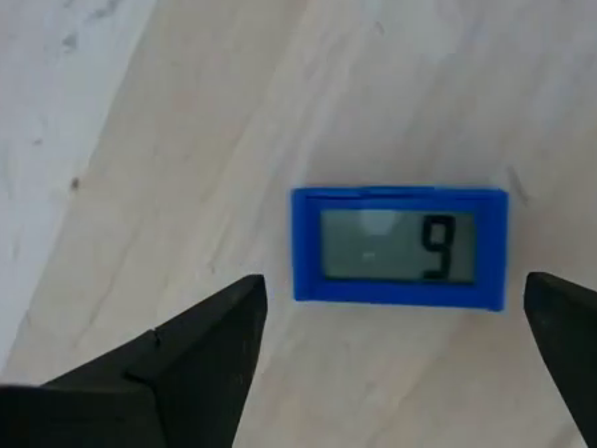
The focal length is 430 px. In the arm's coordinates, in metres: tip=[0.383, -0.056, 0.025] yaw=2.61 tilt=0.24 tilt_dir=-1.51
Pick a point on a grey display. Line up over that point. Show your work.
Grey display: at (400, 247)
Going straight down, the gripper lands at: (397, 256)
Offset right in the picture ≈ 0.000 m
Offset up in the picture ≈ 0.004 m
Picture right, in the arm's axes = (cos(yaw), sin(yaw)) = (cos(2.61), sin(2.61)) = (-0.862, 0.507)
Picture up, in the arm's axes = (-sin(yaw), cos(yaw)) = (-0.507, -0.862)
Move = offset right * picture right + offset up * picture up = 0.000 * (-0.862, 0.507) + 0.004 * (-0.507, -0.862) = (-0.002, -0.003) m
Target = tip + move = (0.383, -0.056) + (-0.002, -0.003) = (0.381, -0.059) m
Distance to move = sqrt((-0.002)^2 + (-0.003)^2) = 0.004 m
Lined up before the move (within 0.02 m)? 0.004 < 0.02, so yes
